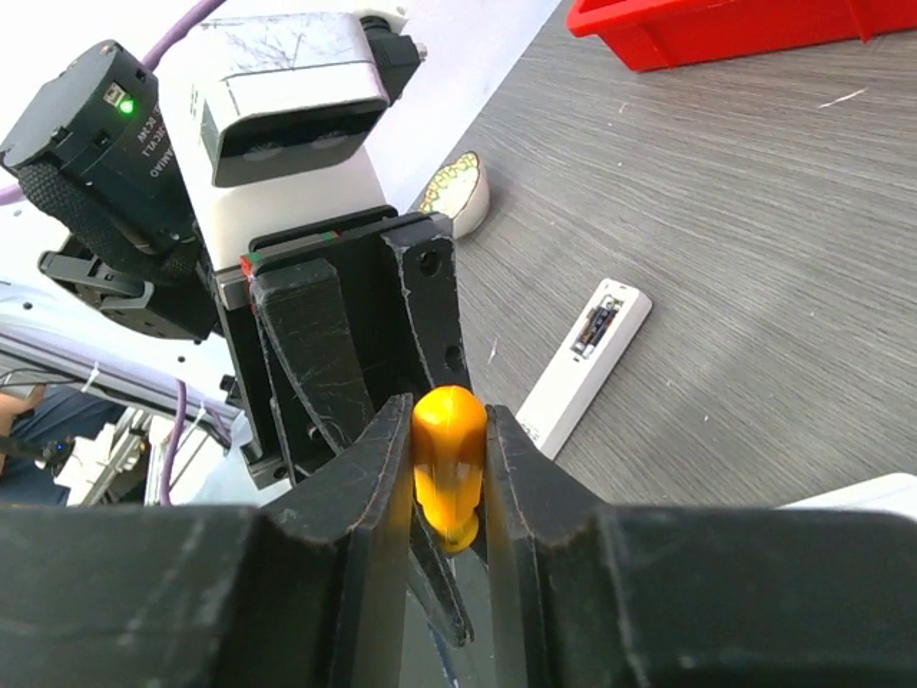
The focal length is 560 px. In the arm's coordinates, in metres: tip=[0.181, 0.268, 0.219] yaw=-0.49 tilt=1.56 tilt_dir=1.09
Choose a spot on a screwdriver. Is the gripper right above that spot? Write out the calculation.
Screwdriver: pixel (450, 416)
Where the gripper would land: (755, 575)
Gap right in the image ≈ 0.015 m (measured parallel to the ground, though from here the point appears left of the landing spot)
Gap up in the image ≈ -0.015 m (measured parallel to the ground, though from here the point appears above the landing spot)
Image right, in the arm's axes = (cos(yaw), sin(yaw)) = (cos(-0.49), sin(-0.49)) = (0.882, -0.471)
Image up, in the arm's axes = (-sin(yaw), cos(yaw)) = (0.471, 0.882)
Move = gap right * image right + gap up * image up = 0.015 * (0.882, -0.471) + (-0.015) * (0.471, 0.882) = (0.006, -0.020) m
New position = tip + move = (0.181, 0.268) + (0.006, -0.020) = (0.187, 0.248) m
Length of the move = sqrt(0.006^2 + (-0.020)^2) = 0.021 m
Lined up (within 0.02 m)? 0.021 >= 0.02, so no
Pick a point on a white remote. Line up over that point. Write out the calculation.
White remote: pixel (616, 311)
Where the gripper would land: (755, 575)
Gap right in the image ≈ -0.027 m
Gap up in the image ≈ 0.168 m
Image right, in the arm's axes = (cos(yaw), sin(yaw)) = (cos(-0.49), sin(-0.49)) = (0.882, -0.471)
Image up, in the arm's axes = (-sin(yaw), cos(yaw)) = (0.471, 0.882)
Move = gap right * image right + gap up * image up = -0.027 * (0.882, -0.471) + 0.168 * (0.471, 0.882) = (0.055, 0.161) m
New position = tip + move = (0.181, 0.268) + (0.055, 0.161) = (0.236, 0.429) m
Length of the move = sqrt(0.055^2 + 0.161^2) = 0.170 m
Lined up to begin with (within 0.02 m)? 0.170 >= 0.02, so no
